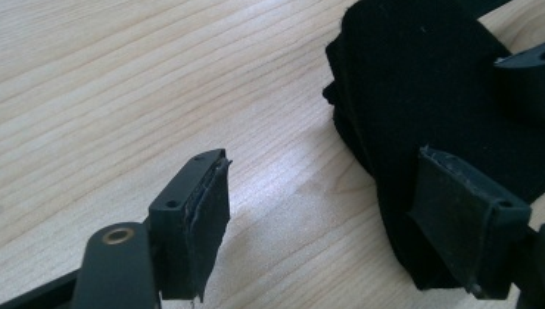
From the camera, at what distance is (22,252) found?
12.4cm

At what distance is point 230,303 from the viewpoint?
0.117 m

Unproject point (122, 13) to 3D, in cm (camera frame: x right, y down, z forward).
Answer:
(-8.0, -7.5, 17.4)

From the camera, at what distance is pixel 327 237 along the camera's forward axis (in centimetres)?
12.7

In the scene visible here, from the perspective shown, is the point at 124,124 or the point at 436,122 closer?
the point at 436,122

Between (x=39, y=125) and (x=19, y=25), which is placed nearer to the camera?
(x=39, y=125)

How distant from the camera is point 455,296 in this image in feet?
0.389

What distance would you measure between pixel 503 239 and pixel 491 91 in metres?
0.067

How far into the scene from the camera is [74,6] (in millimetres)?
175

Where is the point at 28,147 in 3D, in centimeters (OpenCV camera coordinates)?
(-10.5, -0.3, 14.1)

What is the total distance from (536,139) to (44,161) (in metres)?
0.192

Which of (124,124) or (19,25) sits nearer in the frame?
(124,124)

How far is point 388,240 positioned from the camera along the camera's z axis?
127 mm

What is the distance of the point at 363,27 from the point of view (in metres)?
0.103

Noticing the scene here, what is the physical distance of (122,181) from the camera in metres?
0.136

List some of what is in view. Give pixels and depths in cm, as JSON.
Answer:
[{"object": "cloth", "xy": [433, 109], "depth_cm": 10.2}]

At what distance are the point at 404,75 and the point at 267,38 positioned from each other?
86 millimetres

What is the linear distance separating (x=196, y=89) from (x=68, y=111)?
2.29 inches
